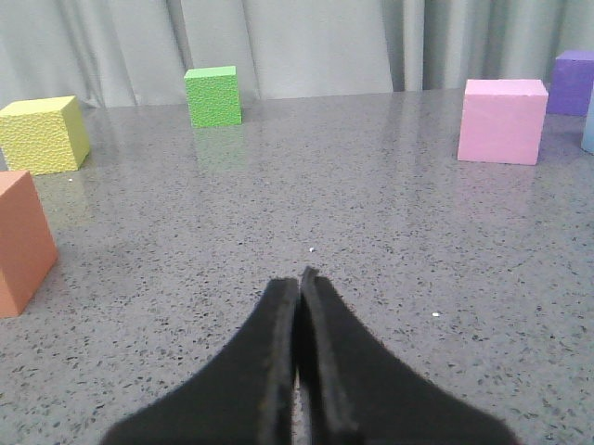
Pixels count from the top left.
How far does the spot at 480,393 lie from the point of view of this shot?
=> It's about 182 millimetres away.
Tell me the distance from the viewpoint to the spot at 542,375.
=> Approximately 188 millimetres.
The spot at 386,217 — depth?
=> The depth is 319 millimetres.
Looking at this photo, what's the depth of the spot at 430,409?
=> It's 63 millimetres away.
